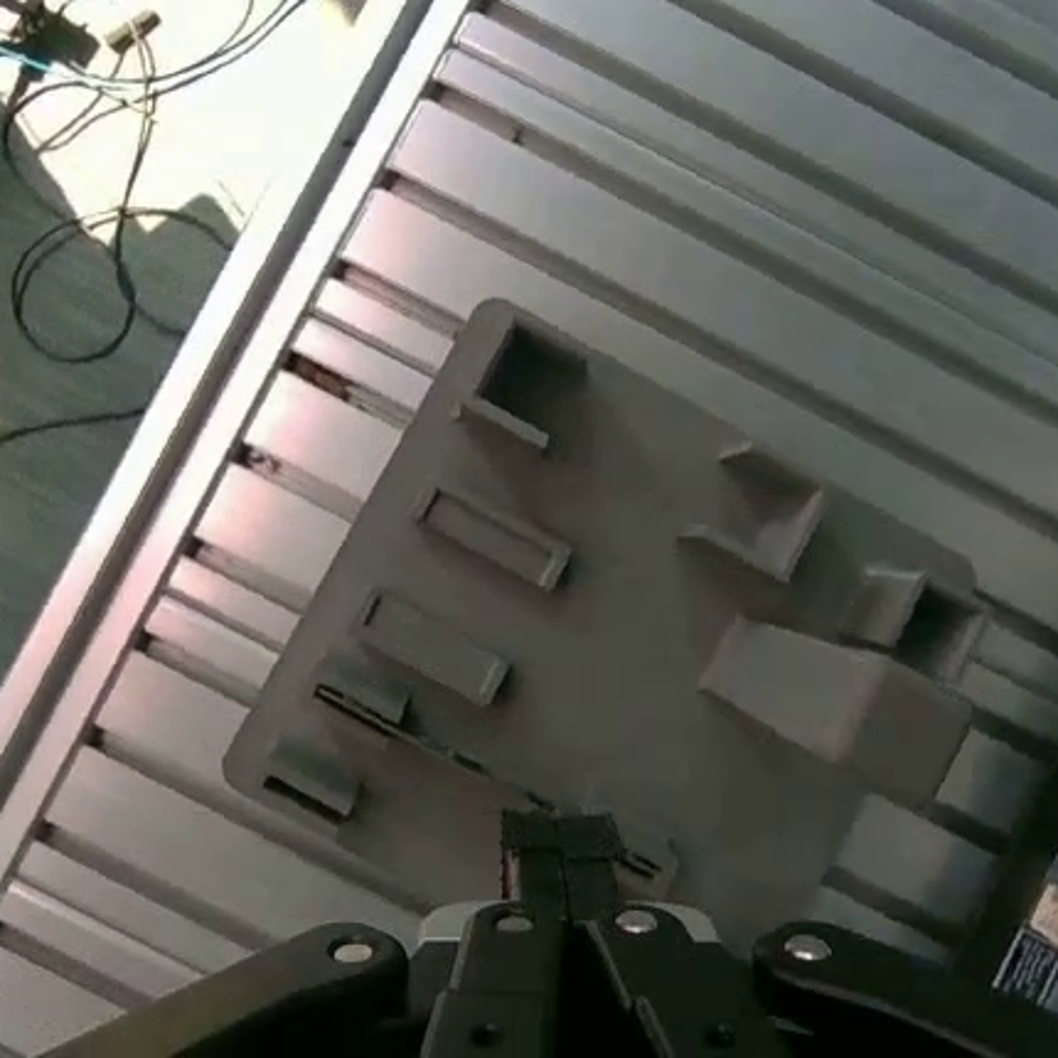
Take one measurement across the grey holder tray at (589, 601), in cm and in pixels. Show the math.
Physical size: about 21.6 cm
Opposite edges: (349, 532), (853, 812)
Apparent size = sqrt((853 - 349)^2 + (812 - 532)^2) = 577 px
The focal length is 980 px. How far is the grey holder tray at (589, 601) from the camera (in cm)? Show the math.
Distance from the camera = focal length * physical size / apparent size = 980 * 21.6 / 577 = 36.7 cm
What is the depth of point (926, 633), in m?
0.346
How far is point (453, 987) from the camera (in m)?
0.097
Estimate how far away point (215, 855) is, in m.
0.364
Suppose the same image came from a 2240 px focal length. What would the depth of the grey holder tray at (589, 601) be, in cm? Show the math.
Distance from the camera = focal length * physical size / apparent size = 2240 * 21.6 / 577 = 83.9 cm
